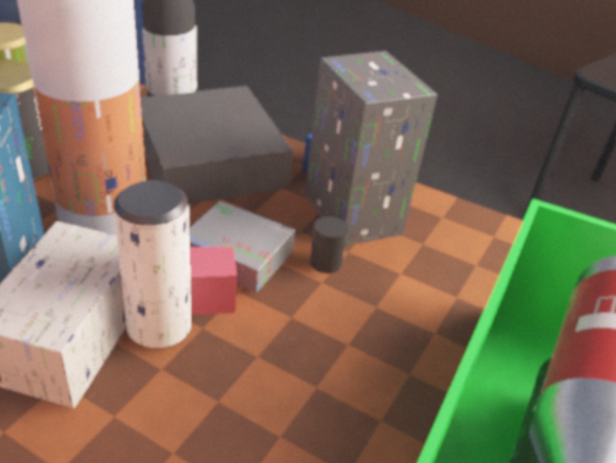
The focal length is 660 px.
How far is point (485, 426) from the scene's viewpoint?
501mm

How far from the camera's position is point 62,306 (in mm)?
471

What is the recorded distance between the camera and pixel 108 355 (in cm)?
51.8

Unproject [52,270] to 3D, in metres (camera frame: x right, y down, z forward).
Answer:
(-0.199, 0.030, 0.500)

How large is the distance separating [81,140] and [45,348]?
191mm

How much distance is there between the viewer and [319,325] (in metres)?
0.570

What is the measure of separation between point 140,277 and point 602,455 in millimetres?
313

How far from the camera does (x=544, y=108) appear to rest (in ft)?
8.677

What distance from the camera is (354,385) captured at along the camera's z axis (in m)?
0.521

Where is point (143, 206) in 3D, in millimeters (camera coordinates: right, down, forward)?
(-115, -17, 457)

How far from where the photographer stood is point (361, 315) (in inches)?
23.04

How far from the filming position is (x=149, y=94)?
80.0 centimetres

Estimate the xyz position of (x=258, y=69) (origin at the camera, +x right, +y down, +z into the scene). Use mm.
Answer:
(-202, -655, 2716)

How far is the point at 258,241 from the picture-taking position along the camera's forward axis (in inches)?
24.00
